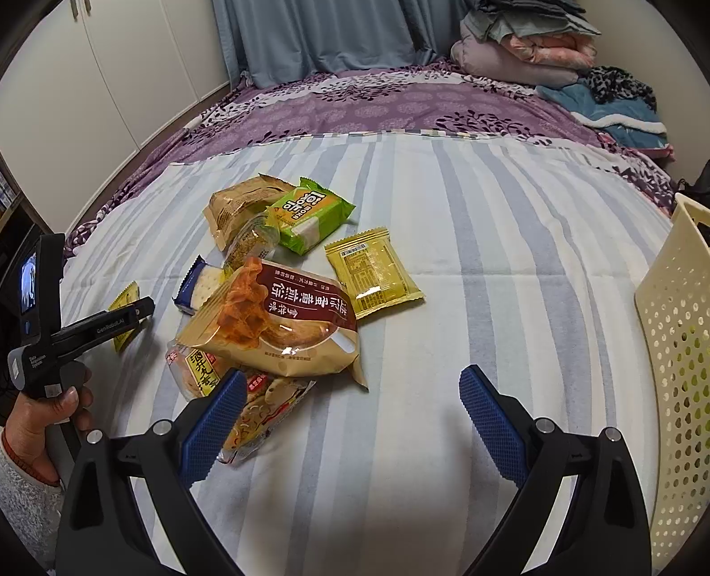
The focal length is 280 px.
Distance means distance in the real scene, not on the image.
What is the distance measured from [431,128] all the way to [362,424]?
63.1cm

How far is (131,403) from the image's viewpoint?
172mm

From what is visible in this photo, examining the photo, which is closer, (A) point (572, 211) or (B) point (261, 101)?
(A) point (572, 211)

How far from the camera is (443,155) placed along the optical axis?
1.086 ft

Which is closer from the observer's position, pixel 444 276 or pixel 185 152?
pixel 444 276

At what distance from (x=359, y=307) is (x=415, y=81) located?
1.045 meters

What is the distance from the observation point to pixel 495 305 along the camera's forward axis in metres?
0.176

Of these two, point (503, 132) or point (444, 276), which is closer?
point (444, 276)

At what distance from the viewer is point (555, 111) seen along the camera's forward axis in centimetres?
60.7

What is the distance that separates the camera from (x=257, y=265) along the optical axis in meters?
0.145

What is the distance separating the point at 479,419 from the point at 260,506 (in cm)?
13.6

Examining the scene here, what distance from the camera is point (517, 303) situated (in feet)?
0.569

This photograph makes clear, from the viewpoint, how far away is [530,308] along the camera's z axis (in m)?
0.169

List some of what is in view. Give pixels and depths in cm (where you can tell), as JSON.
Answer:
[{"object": "brown packet", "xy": [240, 204], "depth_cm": 24.4}, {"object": "clear-wrapped packet", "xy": [264, 407]}, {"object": "large tan packet", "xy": [277, 322], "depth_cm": 14.2}]

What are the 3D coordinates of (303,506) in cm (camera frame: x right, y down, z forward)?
(-2.9, 12.5, 11.8)

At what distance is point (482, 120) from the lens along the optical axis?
22.36 inches

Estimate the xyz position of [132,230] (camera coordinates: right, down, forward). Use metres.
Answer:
(-0.399, -0.106, 0.368)

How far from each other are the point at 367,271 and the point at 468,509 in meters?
0.171
